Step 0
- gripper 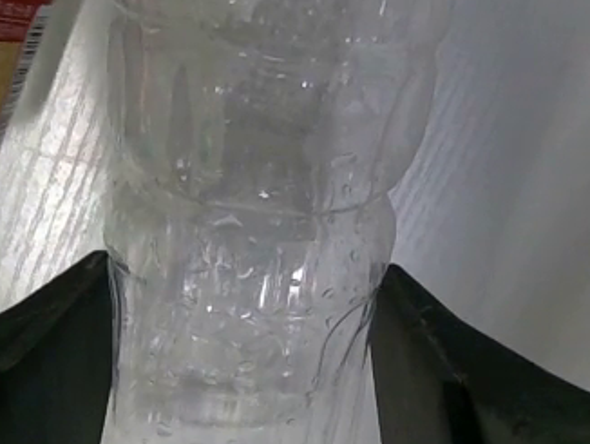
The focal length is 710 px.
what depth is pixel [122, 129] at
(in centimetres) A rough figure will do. 16 cm.
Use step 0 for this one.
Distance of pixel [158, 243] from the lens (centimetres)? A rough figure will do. 16 cm.
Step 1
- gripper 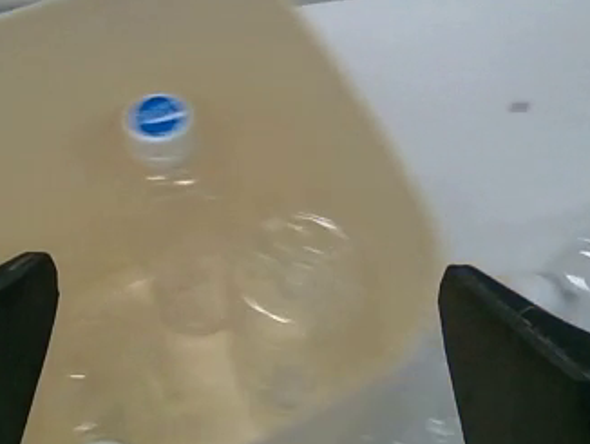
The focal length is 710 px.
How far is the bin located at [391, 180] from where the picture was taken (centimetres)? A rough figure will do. 27 cm.
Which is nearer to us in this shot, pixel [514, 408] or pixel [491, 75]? Pixel [514, 408].
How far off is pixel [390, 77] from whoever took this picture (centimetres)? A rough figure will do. 62 cm.
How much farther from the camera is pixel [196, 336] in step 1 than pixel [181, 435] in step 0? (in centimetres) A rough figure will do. 33 cm.
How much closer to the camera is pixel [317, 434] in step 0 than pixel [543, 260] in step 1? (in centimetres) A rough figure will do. 35 cm.
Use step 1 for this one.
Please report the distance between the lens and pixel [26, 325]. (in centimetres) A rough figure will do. 13 cm.
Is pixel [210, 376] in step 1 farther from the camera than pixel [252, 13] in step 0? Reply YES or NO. YES.
